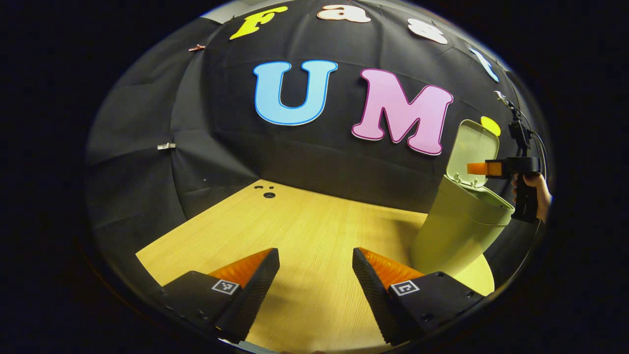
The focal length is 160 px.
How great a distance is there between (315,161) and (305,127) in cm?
16.0

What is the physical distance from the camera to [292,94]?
49.8cm

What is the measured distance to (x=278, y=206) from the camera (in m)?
0.587

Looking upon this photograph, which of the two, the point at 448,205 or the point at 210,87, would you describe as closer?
the point at 448,205

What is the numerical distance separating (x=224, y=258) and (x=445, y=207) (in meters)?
0.555

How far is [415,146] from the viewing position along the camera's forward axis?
0.483 metres

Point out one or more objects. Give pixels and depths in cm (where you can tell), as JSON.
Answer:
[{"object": "wooden table", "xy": [295, 231], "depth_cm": 46.2}, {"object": "pale green bin", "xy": [457, 231]}]

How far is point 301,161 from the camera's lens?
0.638m

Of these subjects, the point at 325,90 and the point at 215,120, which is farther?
the point at 215,120

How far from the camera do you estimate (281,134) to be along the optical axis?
0.592 metres

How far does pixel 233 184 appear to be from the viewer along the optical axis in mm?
749

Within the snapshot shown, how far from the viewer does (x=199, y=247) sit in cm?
30.3

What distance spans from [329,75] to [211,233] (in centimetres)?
71.5

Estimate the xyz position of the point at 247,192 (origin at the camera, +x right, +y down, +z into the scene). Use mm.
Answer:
(-301, 53, 654)

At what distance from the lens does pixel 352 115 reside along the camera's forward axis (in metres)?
0.501

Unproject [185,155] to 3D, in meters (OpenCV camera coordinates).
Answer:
(-0.652, -0.153, 0.579)

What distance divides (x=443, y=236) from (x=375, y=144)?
0.413 meters

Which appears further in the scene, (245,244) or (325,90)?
(325,90)
